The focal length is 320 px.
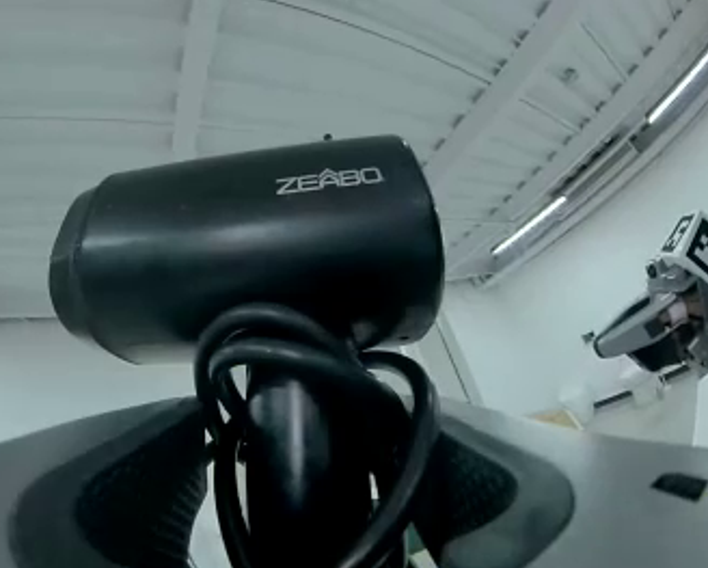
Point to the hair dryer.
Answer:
(249, 245)

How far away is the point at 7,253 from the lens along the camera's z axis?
1.657 m

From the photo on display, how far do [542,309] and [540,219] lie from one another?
1892 mm

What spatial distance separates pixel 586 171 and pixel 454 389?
3.426 meters

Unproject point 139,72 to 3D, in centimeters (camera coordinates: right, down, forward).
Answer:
(-97.2, -96.1, 110.1)

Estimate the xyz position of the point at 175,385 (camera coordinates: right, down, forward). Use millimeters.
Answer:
(-1649, 1009, 2787)

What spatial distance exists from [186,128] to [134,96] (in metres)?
0.318

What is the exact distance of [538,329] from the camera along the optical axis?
17.114 feet

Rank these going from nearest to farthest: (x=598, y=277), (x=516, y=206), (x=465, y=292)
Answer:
1. (x=516, y=206)
2. (x=598, y=277)
3. (x=465, y=292)

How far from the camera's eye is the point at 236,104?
1490 mm

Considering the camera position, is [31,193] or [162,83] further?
[31,193]

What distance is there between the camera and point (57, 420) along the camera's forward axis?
205.4 centimetres

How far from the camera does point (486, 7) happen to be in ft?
4.688

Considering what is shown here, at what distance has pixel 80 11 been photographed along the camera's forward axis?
742 millimetres

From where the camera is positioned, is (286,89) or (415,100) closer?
(286,89)

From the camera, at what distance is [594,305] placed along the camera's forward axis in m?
4.478

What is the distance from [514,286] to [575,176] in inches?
85.10

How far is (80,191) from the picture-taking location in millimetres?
1538
